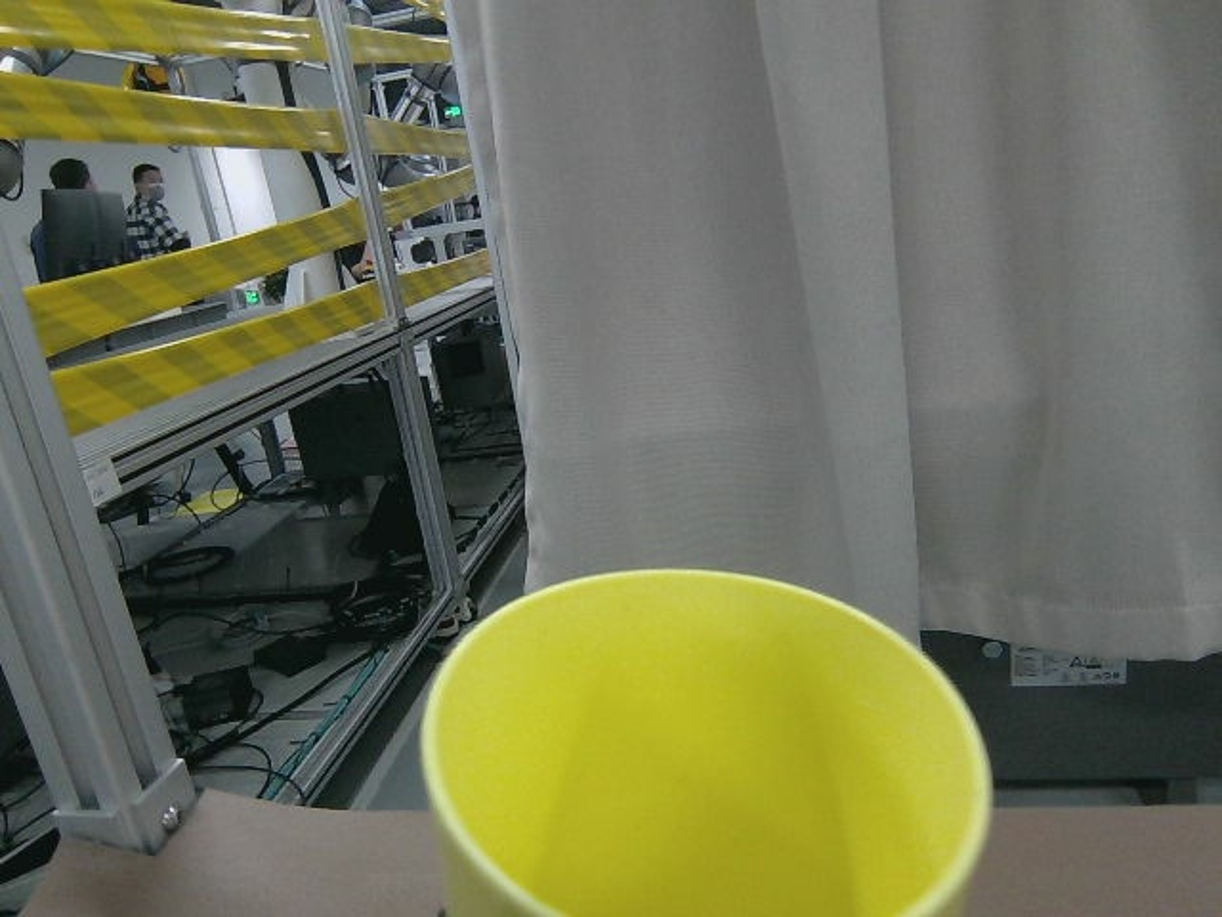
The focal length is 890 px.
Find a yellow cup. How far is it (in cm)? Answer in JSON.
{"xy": [659, 744], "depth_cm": 16.4}
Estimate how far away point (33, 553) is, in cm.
28.0
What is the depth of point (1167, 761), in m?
1.175
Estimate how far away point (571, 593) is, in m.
0.151
